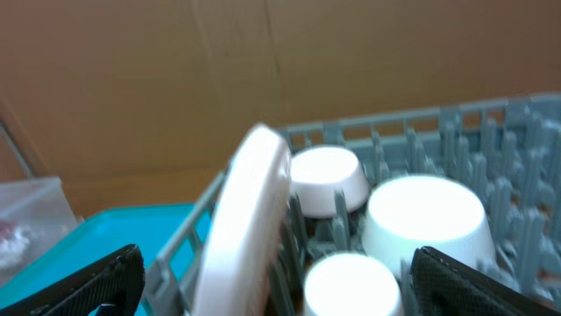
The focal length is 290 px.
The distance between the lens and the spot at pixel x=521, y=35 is 46.2 cm.
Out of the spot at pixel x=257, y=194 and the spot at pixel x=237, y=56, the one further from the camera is the spot at pixel x=237, y=56.
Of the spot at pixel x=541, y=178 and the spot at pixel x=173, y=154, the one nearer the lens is the spot at pixel x=541, y=178.
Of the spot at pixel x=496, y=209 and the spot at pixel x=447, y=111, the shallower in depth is the spot at pixel x=496, y=209.
